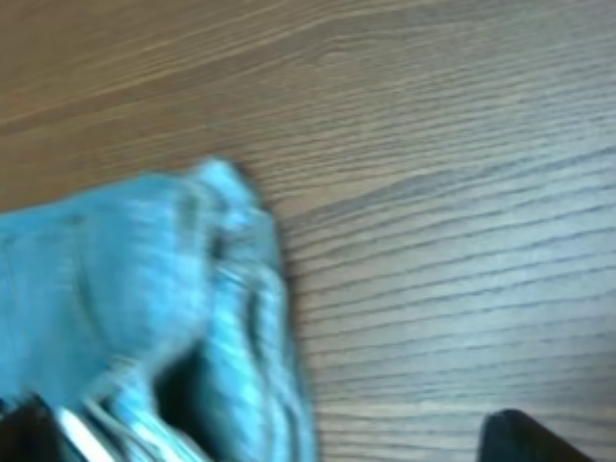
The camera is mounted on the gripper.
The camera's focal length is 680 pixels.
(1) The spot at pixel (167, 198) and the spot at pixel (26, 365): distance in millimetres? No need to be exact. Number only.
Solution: 155
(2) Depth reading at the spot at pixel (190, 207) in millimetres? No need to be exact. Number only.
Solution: 406
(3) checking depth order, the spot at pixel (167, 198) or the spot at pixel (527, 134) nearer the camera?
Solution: spot at pixel (527, 134)
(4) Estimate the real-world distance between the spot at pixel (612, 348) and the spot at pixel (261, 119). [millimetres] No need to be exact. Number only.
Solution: 228
